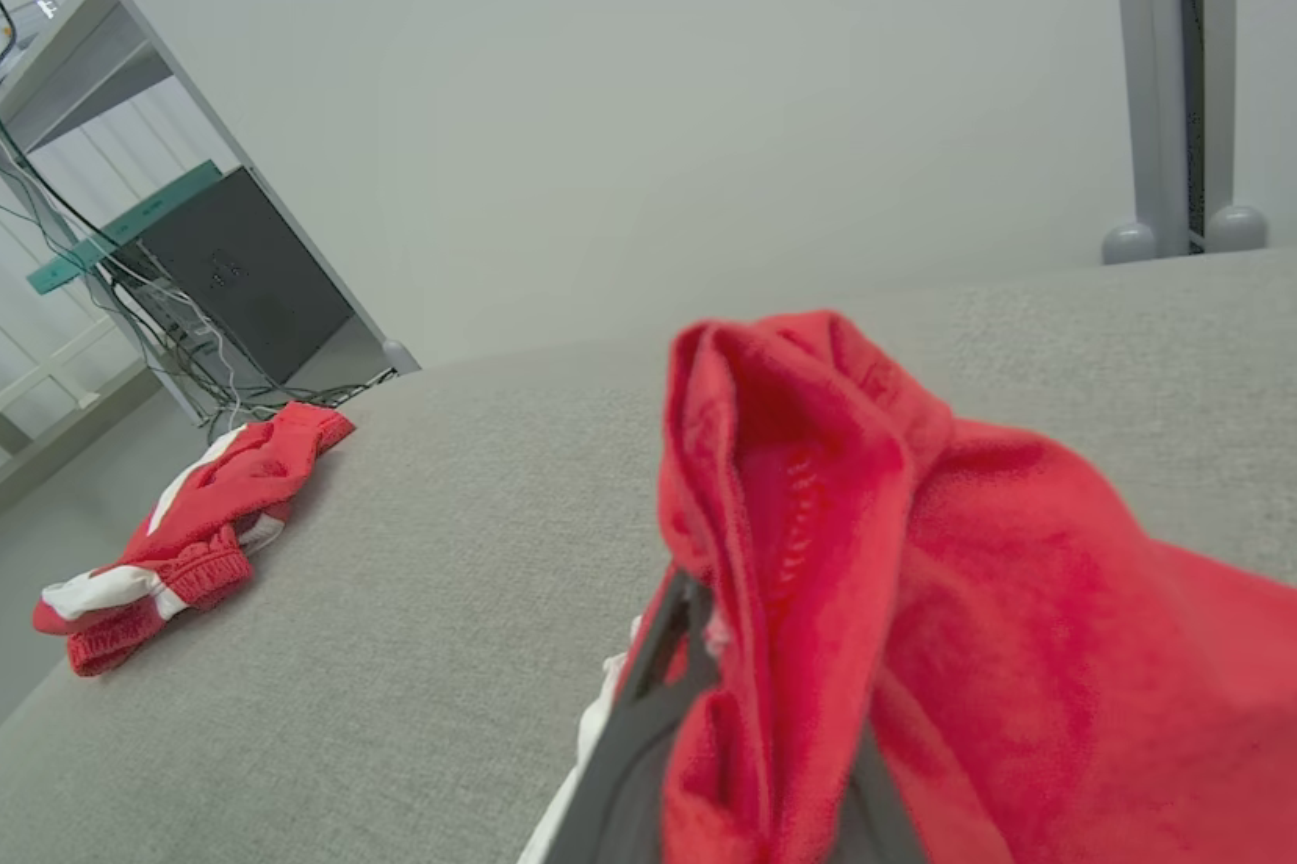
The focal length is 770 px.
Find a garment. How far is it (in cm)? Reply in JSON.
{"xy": [218, 517], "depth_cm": 41.6}
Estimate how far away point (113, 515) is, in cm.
193.1
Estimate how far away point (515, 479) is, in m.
0.38
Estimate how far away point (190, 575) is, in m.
0.39
